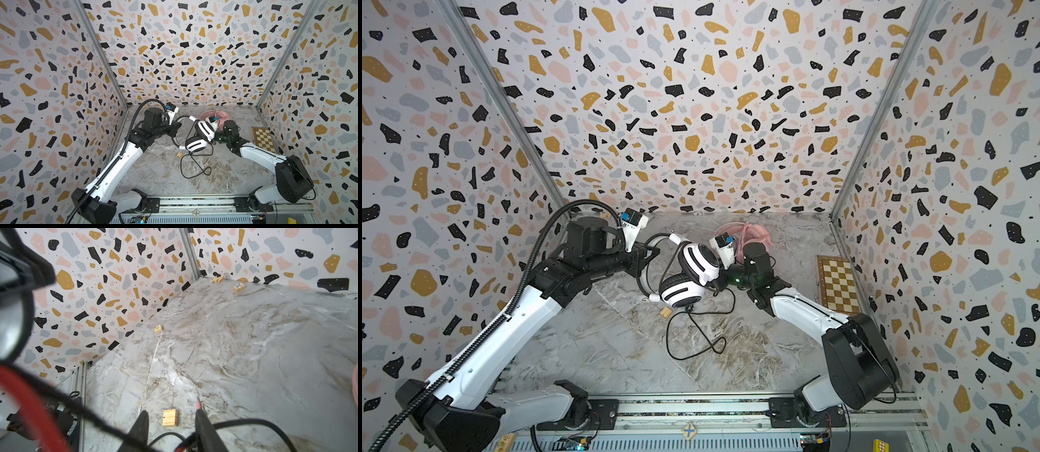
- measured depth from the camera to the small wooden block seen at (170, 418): 29.0 cm.
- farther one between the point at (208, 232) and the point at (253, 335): The point at (208, 232).
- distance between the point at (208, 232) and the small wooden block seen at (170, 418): 63.8 cm.
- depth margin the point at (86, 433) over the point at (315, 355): 9.3 cm.
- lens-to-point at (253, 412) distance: 25.3 cm.
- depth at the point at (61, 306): 52.2 cm.
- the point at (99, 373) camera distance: 53.1 cm.
